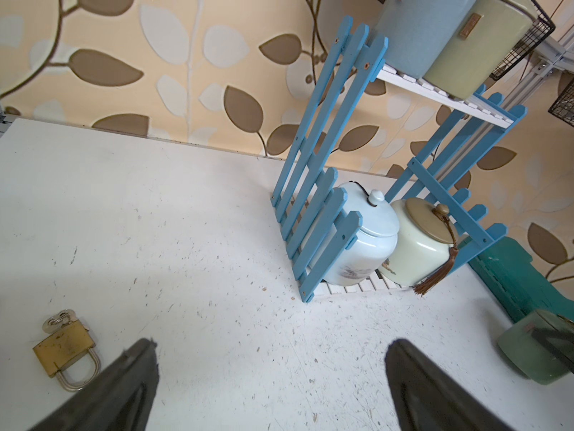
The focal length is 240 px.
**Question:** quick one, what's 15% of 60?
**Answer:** 15% of 60 is 9.

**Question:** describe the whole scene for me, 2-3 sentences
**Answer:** A white, speckled tabletop sits against a wall with a leaf-patterned covering in cream and brown. A small blue and white picket-style shelf holds pale blue and cream lidded jars, with some green items to its right. A brass padlock lies at the lower left, and two dark gripper fingers show at the bottom edge.

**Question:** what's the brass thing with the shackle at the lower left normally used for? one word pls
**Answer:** Locking

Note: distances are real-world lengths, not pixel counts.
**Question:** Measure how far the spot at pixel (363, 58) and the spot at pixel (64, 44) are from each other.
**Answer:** 45.4 cm

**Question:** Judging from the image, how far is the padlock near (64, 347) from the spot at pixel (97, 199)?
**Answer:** 19.6 cm

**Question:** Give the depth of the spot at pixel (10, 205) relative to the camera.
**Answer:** 28.2 cm

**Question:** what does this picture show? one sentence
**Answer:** A gripper's view of a white table with a padlock and a small blue picket-fence shelf full of jars, in front of leaf-patterned wallpaper.

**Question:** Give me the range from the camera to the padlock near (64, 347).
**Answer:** 21.3 cm

